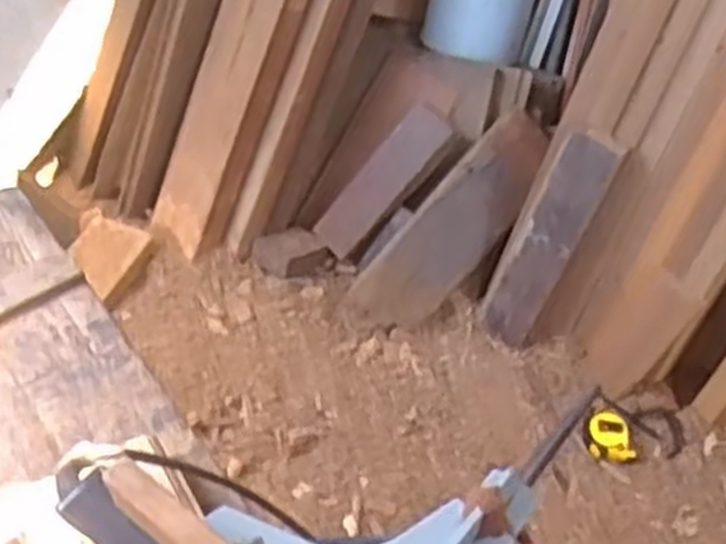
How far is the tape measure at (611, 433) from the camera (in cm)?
141.5
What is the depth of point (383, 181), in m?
1.533
